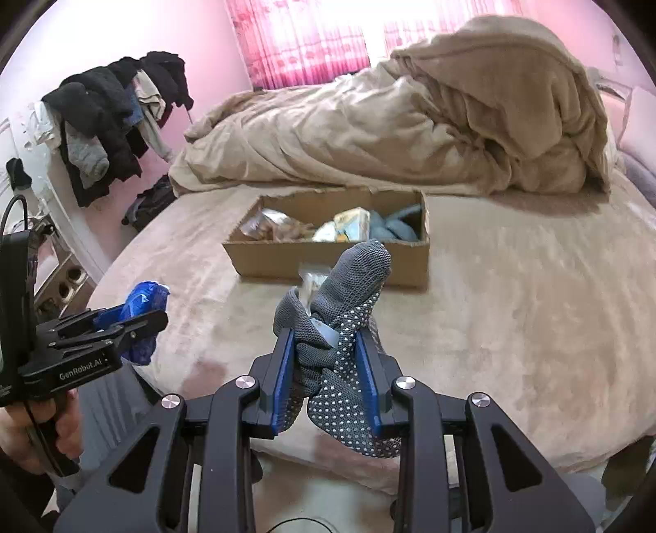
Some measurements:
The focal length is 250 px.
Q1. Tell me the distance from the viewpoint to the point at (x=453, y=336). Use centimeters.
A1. 23.2

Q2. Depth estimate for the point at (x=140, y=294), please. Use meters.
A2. 0.172

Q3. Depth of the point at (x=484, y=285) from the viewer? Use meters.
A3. 0.265

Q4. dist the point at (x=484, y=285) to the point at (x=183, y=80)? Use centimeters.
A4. 207.3

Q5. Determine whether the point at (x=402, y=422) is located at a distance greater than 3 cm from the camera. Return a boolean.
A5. True

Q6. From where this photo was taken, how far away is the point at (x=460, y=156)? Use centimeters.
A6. 39.7

